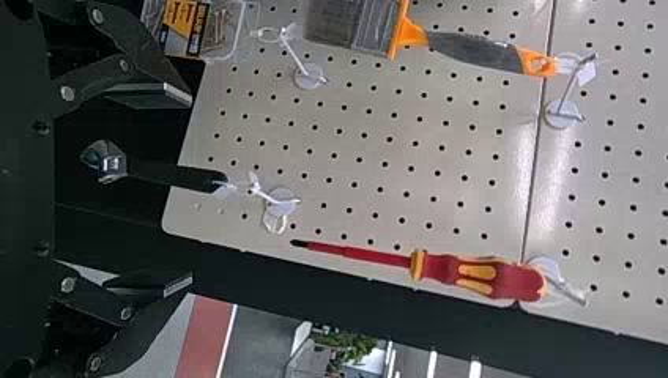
[request] The red-and-yellow screwdriver at [481, 277] — depth, in cm? Roughly is fine. Say it as you would aloud.
[reply] Twenty-six centimetres
[request] Compare the depth of the pegboard at [410, 181] and the hammer at [172, 174]; which is closer to the camera?
[reply] The hammer
[request] What's the range from the camera to the point at [84, 191], in cm? Roughly is fine. Say it as you would aloud.
[reply] Forty-five centimetres
[request] Could you tell me how far apart the pegboard at [410, 181] and the hammer at [172, 174] really are, in cm? Roughly is fine. Say it as you would aloud.
[reply] Twenty-four centimetres
[request] From where this photo was taken, how far away is the point at [519, 178], in cm? Roughly is fine. Say it as you would aloud.
[reply] Thirty-six centimetres
[request] Can you tell how far the point at [572, 279] is from the camera, in cm? Roughly is fine. Say it as you would aloud.
[reply] Thirty-four centimetres
[request] Which of these two is further from the camera: the point at [175, 40], the point at [520, 77]?
[reply] The point at [520, 77]
